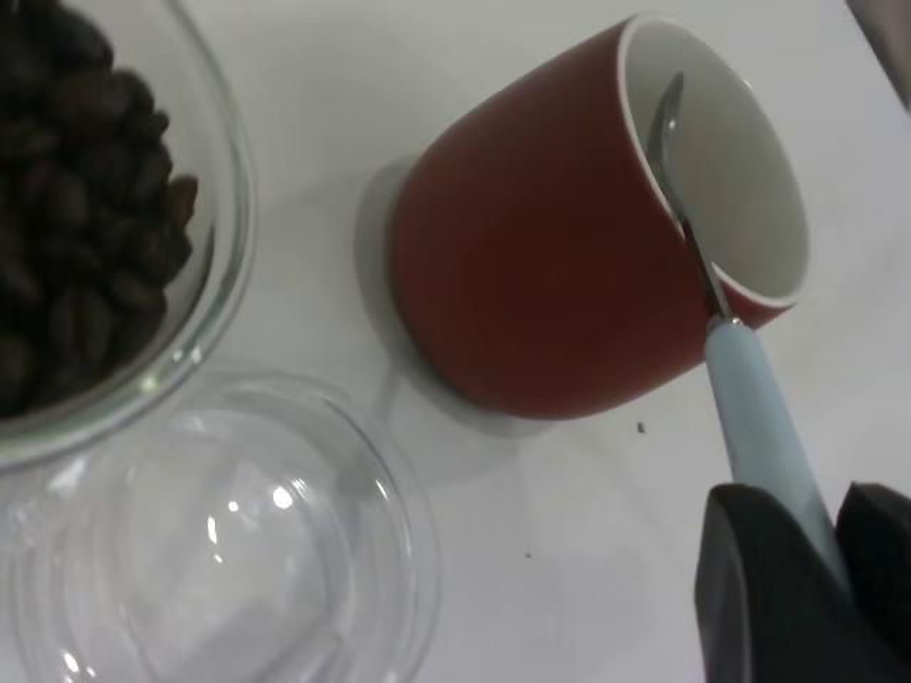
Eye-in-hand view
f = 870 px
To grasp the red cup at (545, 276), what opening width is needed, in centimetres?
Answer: approximately 8cm
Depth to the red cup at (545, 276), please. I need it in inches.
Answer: approximately 8in
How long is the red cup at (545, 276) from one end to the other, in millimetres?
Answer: approximately 116mm
